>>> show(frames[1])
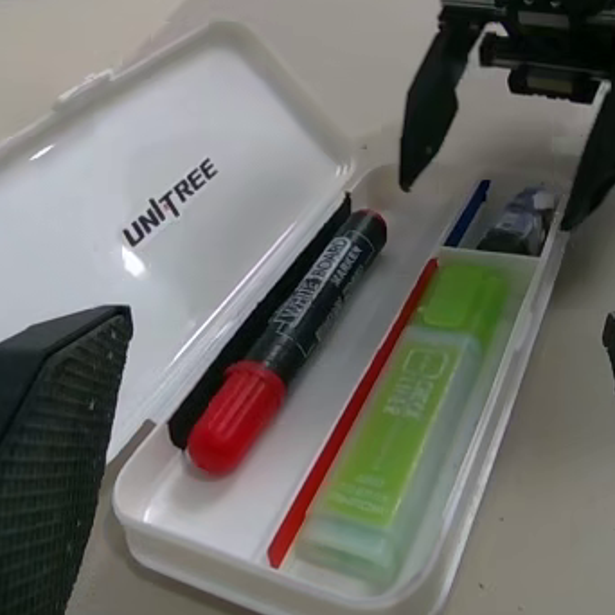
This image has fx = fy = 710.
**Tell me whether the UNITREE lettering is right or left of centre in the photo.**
left

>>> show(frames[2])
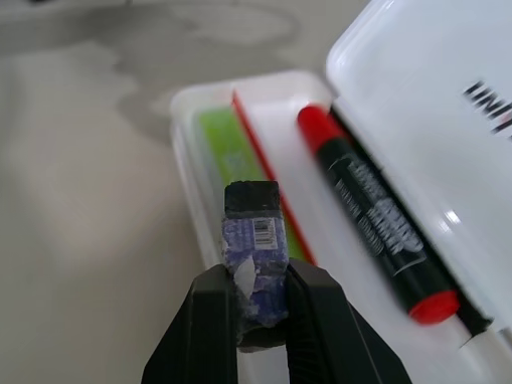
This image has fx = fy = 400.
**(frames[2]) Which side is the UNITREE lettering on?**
right

